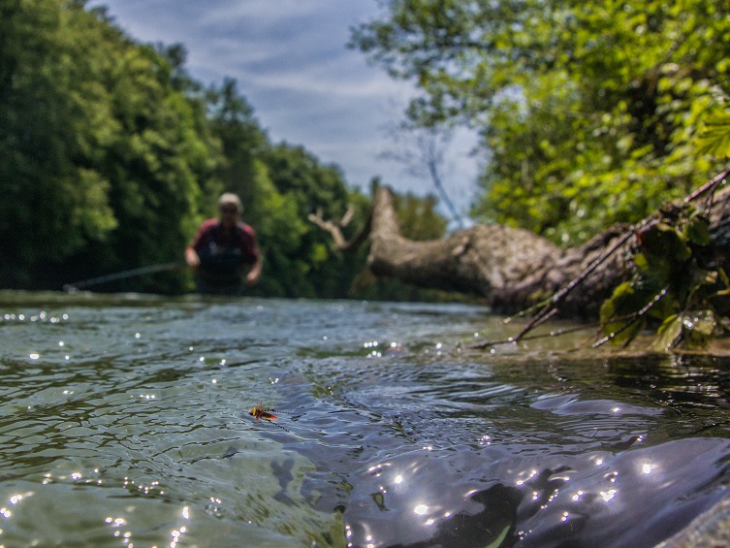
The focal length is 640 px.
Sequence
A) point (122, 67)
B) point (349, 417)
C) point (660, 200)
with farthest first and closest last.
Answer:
point (122, 67) → point (660, 200) → point (349, 417)

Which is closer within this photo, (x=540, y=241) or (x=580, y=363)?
(x=580, y=363)

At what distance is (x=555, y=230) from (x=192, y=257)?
5.97 meters

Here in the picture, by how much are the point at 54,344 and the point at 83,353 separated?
0.41 metres

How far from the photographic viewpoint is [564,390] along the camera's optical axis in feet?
6.85

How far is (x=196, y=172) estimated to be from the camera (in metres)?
48.2

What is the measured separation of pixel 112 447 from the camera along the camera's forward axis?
1520 millimetres

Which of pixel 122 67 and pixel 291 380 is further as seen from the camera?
pixel 122 67

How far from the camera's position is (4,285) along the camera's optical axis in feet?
83.0

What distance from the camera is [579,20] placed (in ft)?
30.1

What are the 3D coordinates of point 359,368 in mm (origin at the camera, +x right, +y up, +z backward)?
(-27, -431, -2936)

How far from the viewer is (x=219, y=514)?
1196 millimetres

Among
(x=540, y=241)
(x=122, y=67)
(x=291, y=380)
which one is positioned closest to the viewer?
(x=291, y=380)

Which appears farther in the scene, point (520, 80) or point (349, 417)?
point (520, 80)

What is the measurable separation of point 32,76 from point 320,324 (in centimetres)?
2340

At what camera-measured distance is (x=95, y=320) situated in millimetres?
5268

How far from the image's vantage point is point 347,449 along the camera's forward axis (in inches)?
63.3

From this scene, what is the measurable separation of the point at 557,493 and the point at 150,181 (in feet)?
126

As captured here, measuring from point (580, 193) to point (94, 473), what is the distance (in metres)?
5.67

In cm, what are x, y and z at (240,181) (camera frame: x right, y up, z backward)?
(-1125, 835, -5812)

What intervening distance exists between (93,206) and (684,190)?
85.1ft

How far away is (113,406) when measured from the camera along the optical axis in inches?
76.8

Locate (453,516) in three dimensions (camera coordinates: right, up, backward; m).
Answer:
(0.17, -0.47, -1.24)
